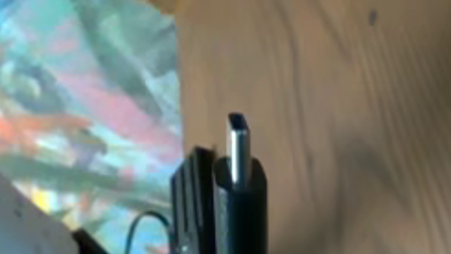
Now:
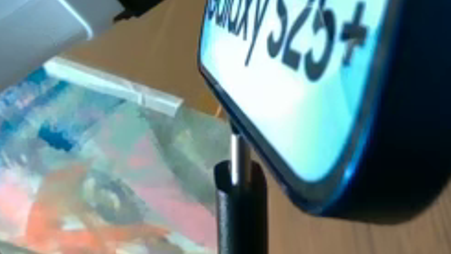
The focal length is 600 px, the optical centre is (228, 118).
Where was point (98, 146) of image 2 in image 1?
[17, 27]
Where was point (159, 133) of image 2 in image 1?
[83, 16]
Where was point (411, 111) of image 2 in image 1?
moved
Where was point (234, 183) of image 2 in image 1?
on the gripper
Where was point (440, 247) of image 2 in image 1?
[373, 116]
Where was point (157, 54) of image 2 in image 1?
out of view
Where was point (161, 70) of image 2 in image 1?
out of view
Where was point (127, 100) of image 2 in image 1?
out of view
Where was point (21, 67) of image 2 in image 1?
out of view
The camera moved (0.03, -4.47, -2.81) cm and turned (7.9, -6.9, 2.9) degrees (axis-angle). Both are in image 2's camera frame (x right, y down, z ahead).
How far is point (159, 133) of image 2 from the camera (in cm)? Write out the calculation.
In image 1: (83, 16)
Lens distortion: small
Without the rotation = (83, 16) rotated by (-7.9, 6.9, -2.9) degrees = (156, 106)
Parallax in y = 106 − 133 = -27 px
Pixels from centre = 106 − 118 = -12 px
Depth = (focal length × move down − pixels from centre × move ahead) / parallax = (600 × (-4.47) − (-12) × (-2.81)) / (-27) = (-2682 − 33.72) / (-27) = -2715.72 / (-27) = 100.6 cm
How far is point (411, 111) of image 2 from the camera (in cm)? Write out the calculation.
In image 1: it moved, so can't triangulate
Depth ≈ 3.8 cm
